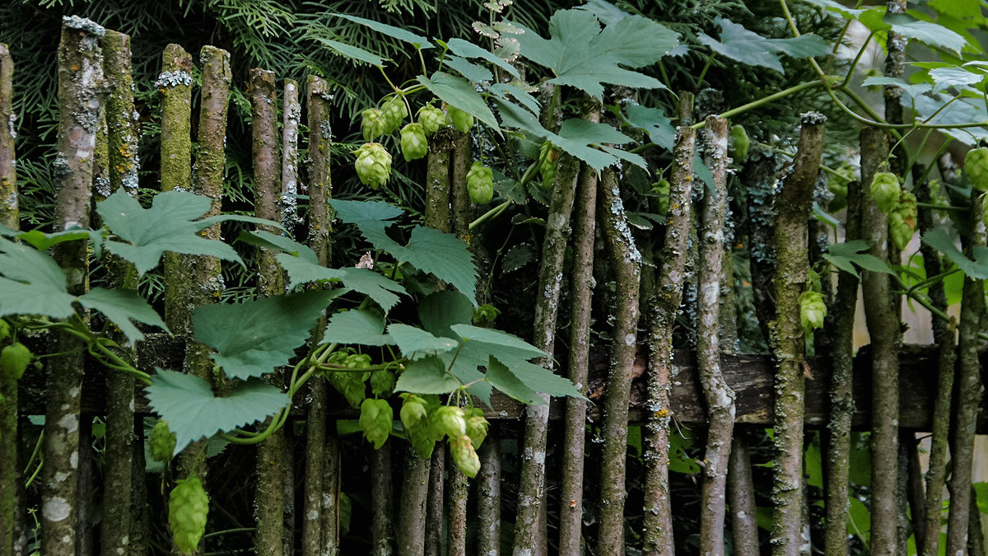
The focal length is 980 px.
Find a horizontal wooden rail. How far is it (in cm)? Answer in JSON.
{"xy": [685, 390], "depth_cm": 81.0}
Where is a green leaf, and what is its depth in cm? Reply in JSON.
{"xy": [598, 49], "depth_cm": 76.0}
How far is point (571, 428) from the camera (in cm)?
77.8
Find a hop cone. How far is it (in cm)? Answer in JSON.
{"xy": [188, 513], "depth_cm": 63.1}
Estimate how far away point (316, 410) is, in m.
0.735
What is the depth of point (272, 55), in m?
0.943
